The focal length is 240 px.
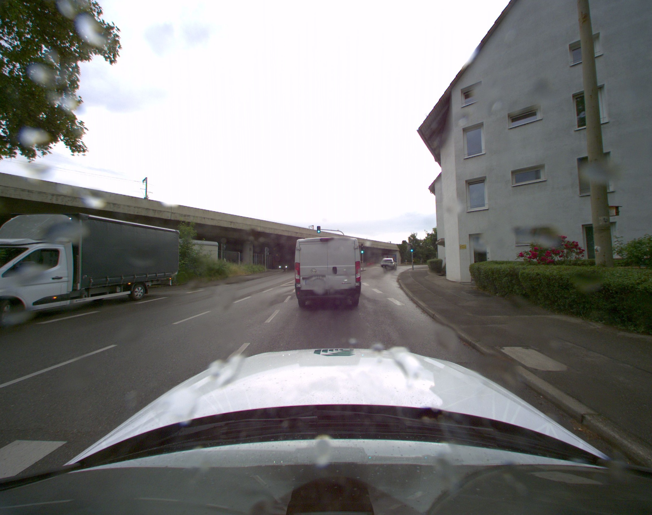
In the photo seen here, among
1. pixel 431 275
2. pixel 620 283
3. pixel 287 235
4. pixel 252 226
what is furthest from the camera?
pixel 287 235

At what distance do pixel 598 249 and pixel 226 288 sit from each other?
1544cm

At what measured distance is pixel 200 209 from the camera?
2895 cm

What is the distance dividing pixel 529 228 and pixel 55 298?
17.7m

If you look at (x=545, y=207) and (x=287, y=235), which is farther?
(x=287, y=235)

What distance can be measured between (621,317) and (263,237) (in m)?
38.1

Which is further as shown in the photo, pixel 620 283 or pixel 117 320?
pixel 117 320

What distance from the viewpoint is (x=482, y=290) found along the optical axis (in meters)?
9.58

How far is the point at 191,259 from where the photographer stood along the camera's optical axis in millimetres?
17731

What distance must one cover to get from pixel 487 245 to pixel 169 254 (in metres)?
15.7

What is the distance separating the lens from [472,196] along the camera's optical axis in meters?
12.6

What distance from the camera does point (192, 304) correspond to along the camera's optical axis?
8938 mm

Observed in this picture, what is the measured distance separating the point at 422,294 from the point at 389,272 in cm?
1762

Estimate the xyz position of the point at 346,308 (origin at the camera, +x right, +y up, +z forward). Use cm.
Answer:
(48, -156, 730)

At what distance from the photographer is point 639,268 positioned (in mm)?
4491

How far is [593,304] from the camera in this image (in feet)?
15.9

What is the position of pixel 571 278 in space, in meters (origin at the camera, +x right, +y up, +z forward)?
(5.07, -0.47, 5.13)

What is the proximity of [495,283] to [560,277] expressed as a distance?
9.92ft

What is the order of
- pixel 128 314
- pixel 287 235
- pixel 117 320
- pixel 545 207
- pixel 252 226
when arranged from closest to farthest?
pixel 117 320 < pixel 128 314 < pixel 545 207 < pixel 252 226 < pixel 287 235

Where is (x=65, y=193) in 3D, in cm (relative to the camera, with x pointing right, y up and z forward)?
(-2234, 520, 2051)

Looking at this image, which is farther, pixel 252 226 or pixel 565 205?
pixel 252 226

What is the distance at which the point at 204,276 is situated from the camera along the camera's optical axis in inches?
725

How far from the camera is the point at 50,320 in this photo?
23.0 feet
